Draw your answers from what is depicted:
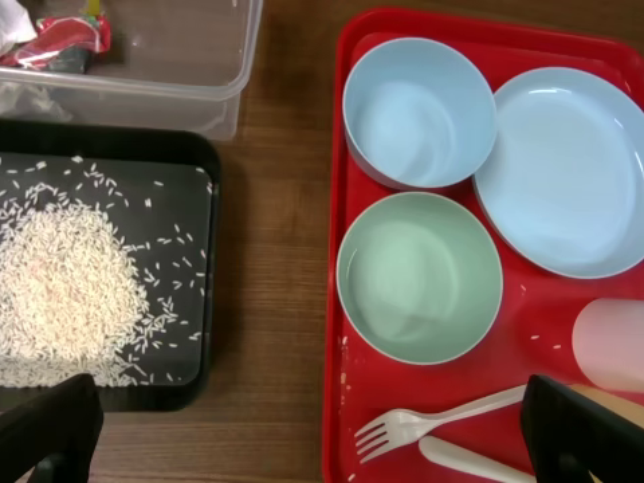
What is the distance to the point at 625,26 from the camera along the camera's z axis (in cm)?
43.4

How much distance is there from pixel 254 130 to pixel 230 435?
0.770 ft

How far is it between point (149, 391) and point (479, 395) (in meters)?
0.248

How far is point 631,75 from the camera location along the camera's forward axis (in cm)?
41.4

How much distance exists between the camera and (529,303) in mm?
361

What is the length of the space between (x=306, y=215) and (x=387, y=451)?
0.188 meters

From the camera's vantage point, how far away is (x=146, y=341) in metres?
0.311

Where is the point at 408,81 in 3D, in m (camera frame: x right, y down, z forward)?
(0.073, -0.136, 0.370)

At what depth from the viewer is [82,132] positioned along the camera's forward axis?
0.992 feet

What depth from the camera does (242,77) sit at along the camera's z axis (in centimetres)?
25.4

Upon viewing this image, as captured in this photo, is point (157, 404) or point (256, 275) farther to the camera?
point (256, 275)

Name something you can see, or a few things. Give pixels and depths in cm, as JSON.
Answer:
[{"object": "rice", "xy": [52, 287], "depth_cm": 30.5}, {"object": "black tub", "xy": [187, 149], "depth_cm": 32.0}, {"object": "red wrapper", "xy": [61, 42], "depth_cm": 32.0}]

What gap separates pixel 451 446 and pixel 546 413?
26.9 cm

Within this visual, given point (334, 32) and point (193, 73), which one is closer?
point (193, 73)

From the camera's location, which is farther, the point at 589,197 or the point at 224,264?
the point at 589,197

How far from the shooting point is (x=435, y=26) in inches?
15.30

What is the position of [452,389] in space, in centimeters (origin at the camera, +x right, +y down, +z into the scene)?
(10.1, 11.5, 33.9)

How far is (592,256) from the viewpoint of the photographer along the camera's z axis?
373mm
